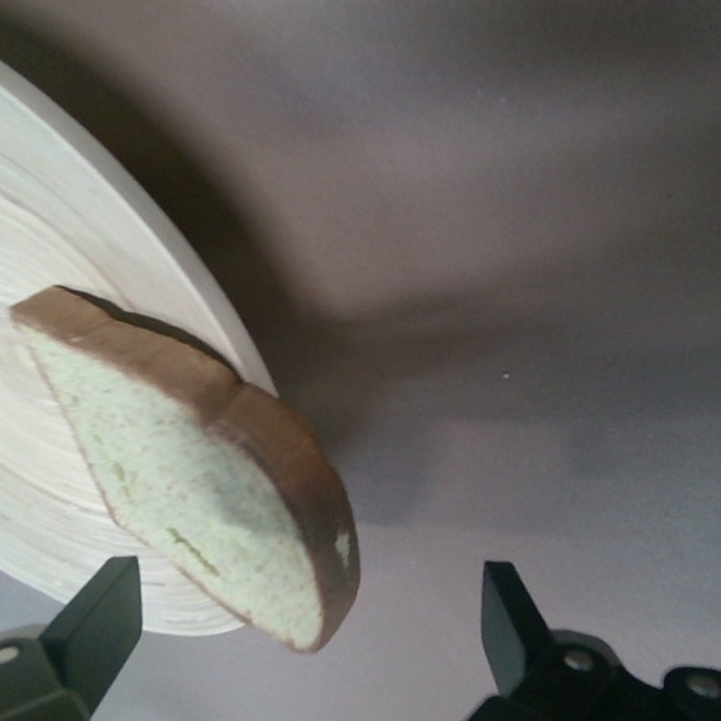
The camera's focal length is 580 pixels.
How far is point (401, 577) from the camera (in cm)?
26.1
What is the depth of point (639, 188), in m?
0.140
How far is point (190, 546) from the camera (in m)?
0.206
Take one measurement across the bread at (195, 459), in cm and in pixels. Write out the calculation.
Physical size ≈ 14.9 cm
Endpoints: (10, 314), (357, 586)
Size in the image = √((357 - 10)² + (586 - 314)²) = 441 px
